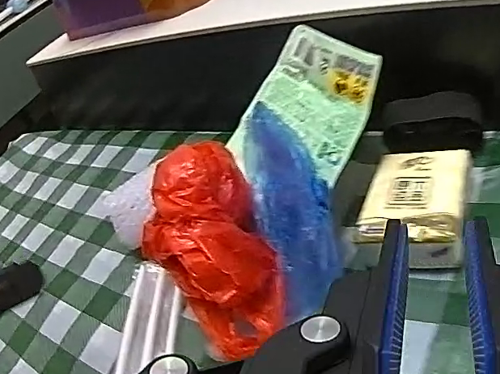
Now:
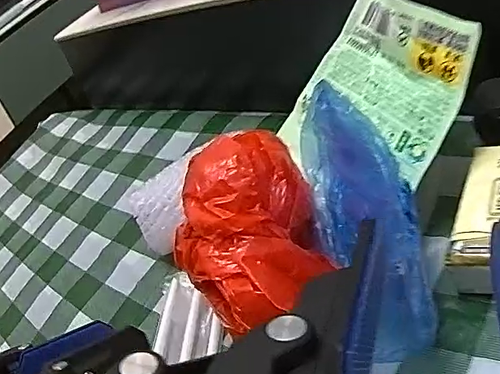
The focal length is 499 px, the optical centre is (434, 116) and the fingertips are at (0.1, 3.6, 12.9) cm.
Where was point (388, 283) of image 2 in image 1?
[307, 257]
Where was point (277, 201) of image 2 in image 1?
[224, 195]
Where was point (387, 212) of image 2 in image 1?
[310, 204]
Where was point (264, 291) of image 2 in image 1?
[215, 261]
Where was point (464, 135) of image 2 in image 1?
[376, 146]
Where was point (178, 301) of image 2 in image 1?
[145, 285]
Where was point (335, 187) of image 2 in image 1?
[270, 185]
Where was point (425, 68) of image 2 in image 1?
[341, 91]
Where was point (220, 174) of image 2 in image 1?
[181, 172]
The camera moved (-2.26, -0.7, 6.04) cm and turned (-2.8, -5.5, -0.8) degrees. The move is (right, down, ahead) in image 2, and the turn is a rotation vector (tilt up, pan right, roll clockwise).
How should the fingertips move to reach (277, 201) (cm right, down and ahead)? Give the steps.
Same point in image 1: (224, 195)
Lens distortion: too large to triangulate
Estimated depth ~ 19.8 cm
Right of the camera ~ -6.6 cm
Down from the camera ~ 3.5 cm
Offset = (right, down, depth) - fingertips = (-6.6, 3.5, 19.8) - (0.1, 3.6, 12.9) = (-6.7, -0.1, 6.9) cm
Between the fingers? no
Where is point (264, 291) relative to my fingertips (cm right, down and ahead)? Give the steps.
Same point in image 1: (215, 261)
Lens distortion: large, but it mostly cancels out here
Without the rotation = (215, 261) rotated by (2.8, 5.5, 0.8) degrees = (271, 228)
Shift in y = 228 - 291 = -63 px
Pixels from centre = 228 - 116 = 112 px
Depth = (focal length * move down - pixels from centre * move ahead) / shift = (499 * (-0.7) - 112 * 6.04) / (-63) = (-349.3 - 676.48) / (-63) = -1025.78 / (-63) = 16.3 cm
Right of the camera ~ -6.0 cm
Down from the camera ~ 6.2 cm
Offset = (right, down, depth) - fingertips = (-6.0, 6.2, 16.3) - (0.1, 3.6, 12.9) = (-6.1, 2.6, 3.4) cm
Between the fingers? no
